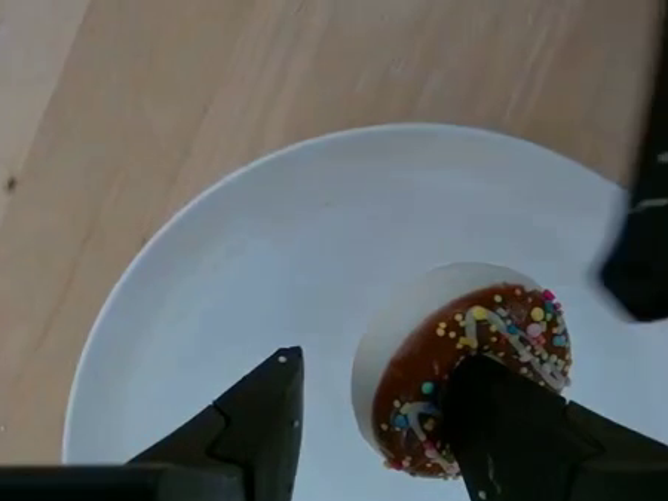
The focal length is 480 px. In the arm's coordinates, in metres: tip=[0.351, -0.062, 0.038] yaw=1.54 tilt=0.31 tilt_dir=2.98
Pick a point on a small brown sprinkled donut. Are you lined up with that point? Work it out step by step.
Small brown sprinkled donut: pixel (498, 318)
Where the gripper would land: (367, 356)
Gap right in the image ≈ 0.026 m
Gap up in the image ≈ 0.010 m
Image right, in the arm's axes = (cos(yaw), sin(yaw)) = (cos(1.54), sin(1.54)) = (0.031, 1.000)
Image up, in the arm's axes = (-sin(yaw), cos(yaw)) = (-1.000, 0.031)
Move = gap right × image right + gap up × image up = 0.026 × (0.031, 1.000) + 0.010 × (-1.000, 0.031) = (-0.009, 0.026) m
Goal = tip + move = (0.351, -0.062) + (-0.009, 0.026) = (0.342, -0.036) m
Distance to move = √((-0.009)² + 0.026²) = 0.028 m
Lined up (within 0.02 m)? 0.028 ≥ 0.02, so no
